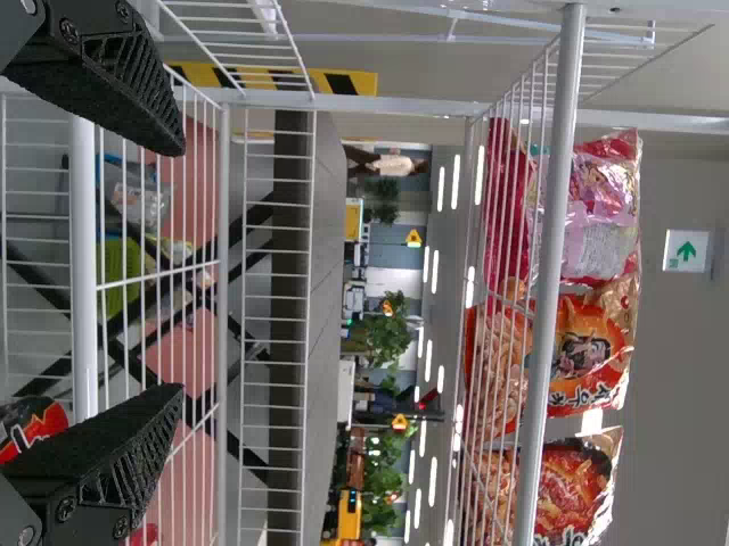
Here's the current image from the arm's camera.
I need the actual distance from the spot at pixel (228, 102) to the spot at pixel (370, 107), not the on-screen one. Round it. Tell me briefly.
Around 0.16 meters, point to point.
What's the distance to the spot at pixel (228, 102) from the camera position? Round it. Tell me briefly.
I'd say 0.49 meters.
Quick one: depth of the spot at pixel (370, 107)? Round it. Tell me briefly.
The spot at pixel (370, 107) sits about 0.48 meters away.
